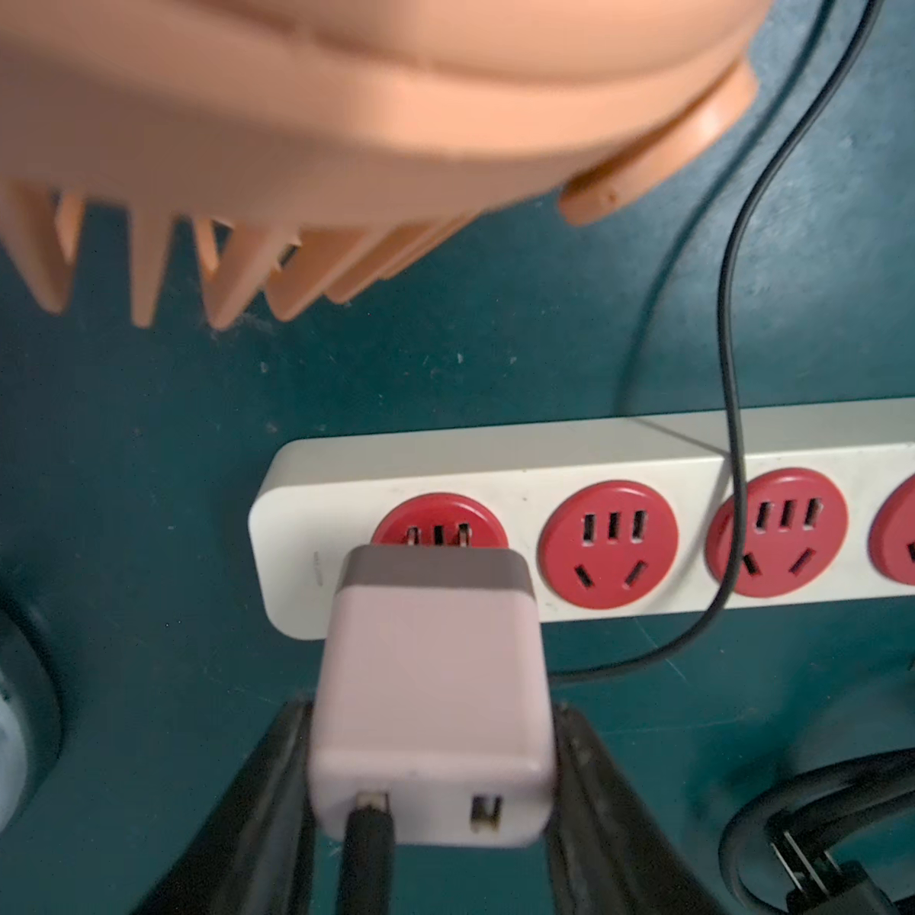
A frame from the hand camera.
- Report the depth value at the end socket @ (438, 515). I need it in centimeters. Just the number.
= 13
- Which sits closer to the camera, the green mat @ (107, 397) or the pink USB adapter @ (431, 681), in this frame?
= pink USB adapter
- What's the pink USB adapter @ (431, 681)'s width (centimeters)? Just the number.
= 4
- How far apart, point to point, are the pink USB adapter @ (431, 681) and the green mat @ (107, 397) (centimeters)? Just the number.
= 12
